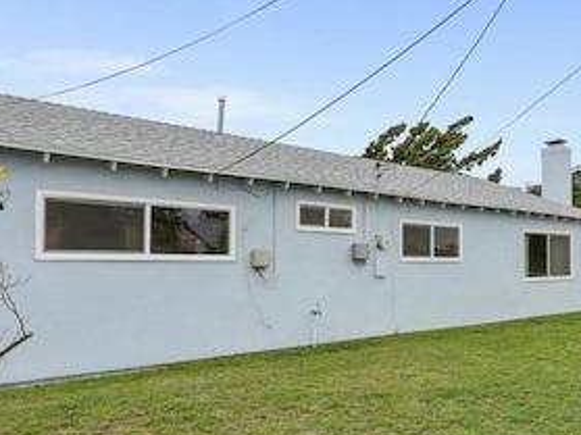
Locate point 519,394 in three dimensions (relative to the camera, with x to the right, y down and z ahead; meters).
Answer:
(2.52, 1.94, 6.00)

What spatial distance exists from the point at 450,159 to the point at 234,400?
85.1ft

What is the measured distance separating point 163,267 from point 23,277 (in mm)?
1786

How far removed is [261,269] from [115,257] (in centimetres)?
233

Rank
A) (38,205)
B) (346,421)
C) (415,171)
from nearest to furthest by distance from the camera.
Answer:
(346,421)
(38,205)
(415,171)

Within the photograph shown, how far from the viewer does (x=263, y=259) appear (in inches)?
372

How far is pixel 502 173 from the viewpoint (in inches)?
1244

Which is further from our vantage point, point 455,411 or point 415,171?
point 415,171

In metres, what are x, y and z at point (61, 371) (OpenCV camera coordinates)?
(-2.87, 2.01, 7.77)

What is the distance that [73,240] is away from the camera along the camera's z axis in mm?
7990

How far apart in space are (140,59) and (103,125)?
108 inches

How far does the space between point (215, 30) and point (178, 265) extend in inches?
192

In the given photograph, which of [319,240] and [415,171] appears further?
[415,171]

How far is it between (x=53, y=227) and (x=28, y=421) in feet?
9.06

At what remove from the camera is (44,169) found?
25.7 ft

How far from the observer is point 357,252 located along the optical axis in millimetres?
10630

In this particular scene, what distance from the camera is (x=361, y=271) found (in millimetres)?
10864

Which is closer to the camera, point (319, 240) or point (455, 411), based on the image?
point (455, 411)

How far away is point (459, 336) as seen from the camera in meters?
10.9

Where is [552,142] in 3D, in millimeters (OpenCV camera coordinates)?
(8066, -2261, 17323)

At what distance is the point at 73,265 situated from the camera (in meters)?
7.90

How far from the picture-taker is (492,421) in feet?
16.7

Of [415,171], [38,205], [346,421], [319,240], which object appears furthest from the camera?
[415,171]
